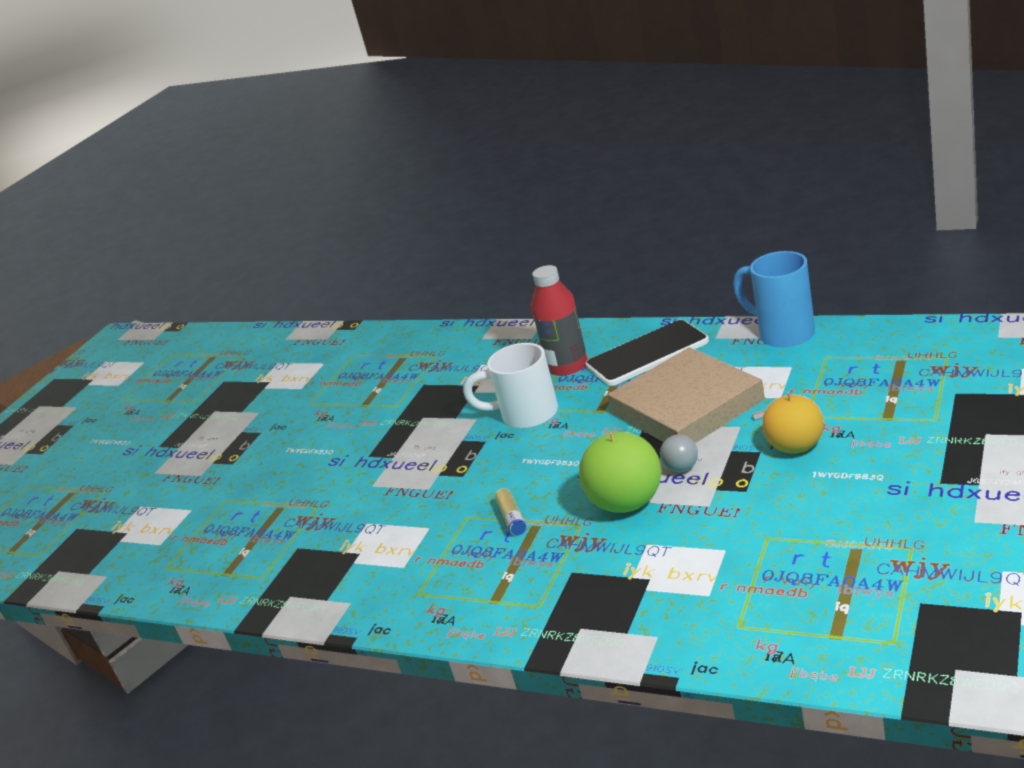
Input: Let me know the depth of the mug located at (518,389). Round it.
Output: 5 feet
Input: ok so the ball located at (679,453) and the bottle located at (557,323), which one is further away from the camera in this shot
Output: the bottle
Input: Which one is deeper in the image, the surface at (966,557) or the box located at (686,396)?
Output: the box located at (686,396)
Input: Depth to the surface at (815,301), please. Round it.
Output: 11 feet
Input: Please tell me whether the surface at (422,91) or the surface at (687,382) is farther from the camera.
Output: the surface at (422,91)
Input: the surface at (657,94) further from lens than the surface at (947,458)
Reply YES or NO.
Output: YES
Input: What distance separates the surface at (643,424) from the camera? Round it.
Output: 4 feet
